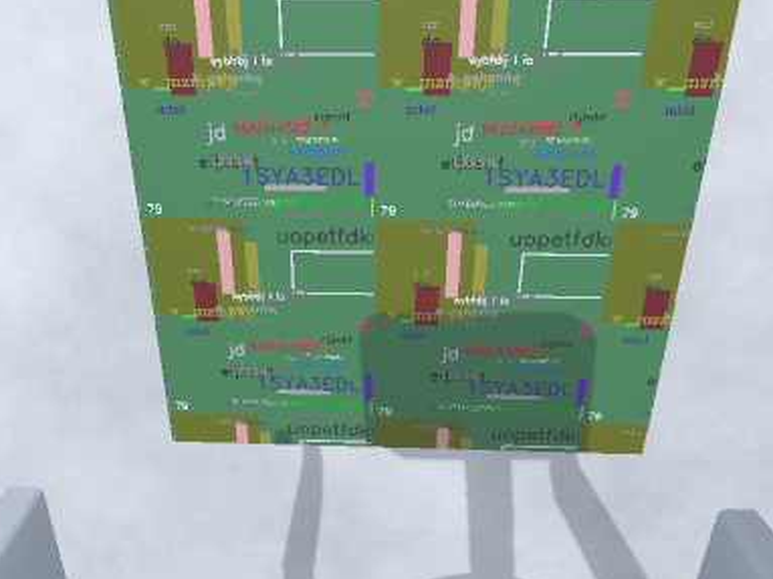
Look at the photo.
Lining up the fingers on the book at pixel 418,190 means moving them 0.009 metres right and 0.012 metres up.
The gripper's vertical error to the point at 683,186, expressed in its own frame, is 0.014 metres up.
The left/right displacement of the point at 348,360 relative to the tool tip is 0.009 metres left.
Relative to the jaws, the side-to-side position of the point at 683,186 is 0.074 metres right.
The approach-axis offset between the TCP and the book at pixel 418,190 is 0.109 metres.
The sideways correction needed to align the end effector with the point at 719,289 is 0.107 metres right.
